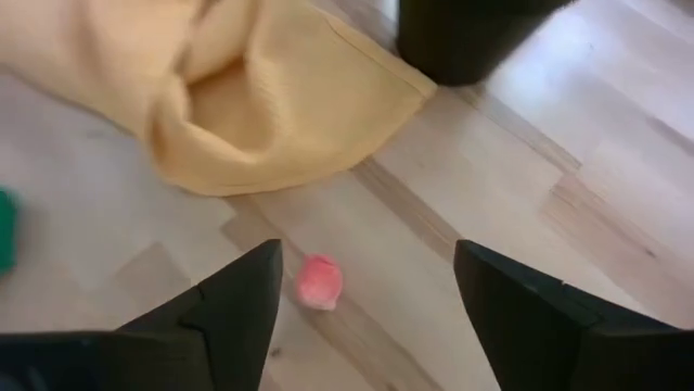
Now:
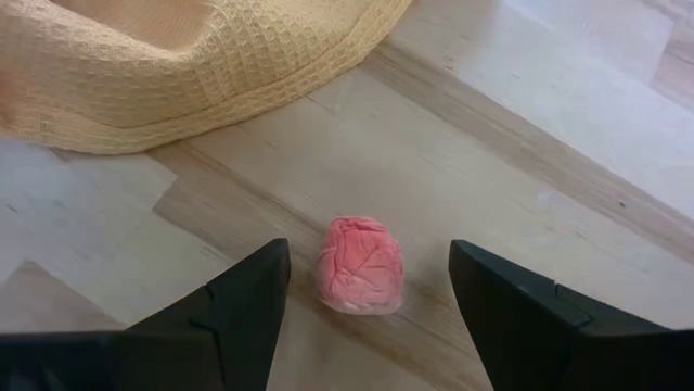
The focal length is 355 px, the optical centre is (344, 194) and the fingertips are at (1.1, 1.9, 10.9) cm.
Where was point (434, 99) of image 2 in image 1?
[389, 197]
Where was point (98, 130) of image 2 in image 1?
[205, 184]
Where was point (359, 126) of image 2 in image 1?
[341, 205]
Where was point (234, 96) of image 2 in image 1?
[274, 178]
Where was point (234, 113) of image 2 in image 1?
[272, 187]
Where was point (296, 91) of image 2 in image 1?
[309, 180]
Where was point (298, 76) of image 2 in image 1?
[311, 173]
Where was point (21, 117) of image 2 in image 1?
[174, 173]
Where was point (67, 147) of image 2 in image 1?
[188, 189]
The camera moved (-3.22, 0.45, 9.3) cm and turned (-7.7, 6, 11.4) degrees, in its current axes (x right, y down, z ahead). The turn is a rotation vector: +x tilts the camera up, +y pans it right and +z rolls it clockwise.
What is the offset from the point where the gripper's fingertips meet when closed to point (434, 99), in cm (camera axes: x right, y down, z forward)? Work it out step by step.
In image 1: (389, 197)
Lens distortion: small
With the camera's turn undone = (389, 197) rotated by (7.7, -6, -11.4) degrees = (347, 144)
Shift in x = 347 - 434 = -87 px
Pixels from centre = 347 - 344 = 3 px
Depth = (focal length * move right - pixels from centre * move ahead) / shift = (355 * (-3.22) - 3 * 9.3) / (-87) = (-1143.1 - 27.9) / (-87) = -1171 / (-87) = 13.5 cm
Right of the camera = (x - centre x) * depth / focal length = (434 - 344) * 13.5 / 355 = 3.4 cm
Down from the camera = (y - centre y) * depth / focal length = (99 - 194) * 13.5 / 355 = -3.6 cm
Offset = (right, down, depth) - fingertips = (3.4, -3.6, 13.5) - (1.1, 1.9, 10.9) = (2.3, -5.5, 2.6) cm
Would the fingertips close on that exact spot? no
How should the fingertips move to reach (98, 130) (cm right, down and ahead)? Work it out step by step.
In image 1: (205, 184)
Lens distortion: small
With the camera's turn undone = (205, 184) rotated by (7.7, -6, -11.4) degrees = (155, 168)
Shift in x = 155 - 98 = 57 px
Pixels from centre = 155 - 344 = -189 px
Depth = (focal length * move right - pixels from centre * move ahead) / shift = (355 * (-3.22) - (-189) * 9.3) / 57 = (-1143.1 - (-1757.7)) / 57 = 614.6 / 57 = 10.8 cm
Right of the camera = (x - centre x) * depth / focal length = (98 - 344) * 10.8 / 355 = -7.5 cm
Down from the camera = (y - centre y) * depth / focal length = (130 - 194) * 10.8 / 355 = -1.9 cm
Offset = (right, down, depth) - fingertips = (-7.5, -1.9, 10.8) - (1.1, 1.9, 10.9) = (-8.6, -3.8, -0.1) cm
Would the fingertips close on that exact spot? no
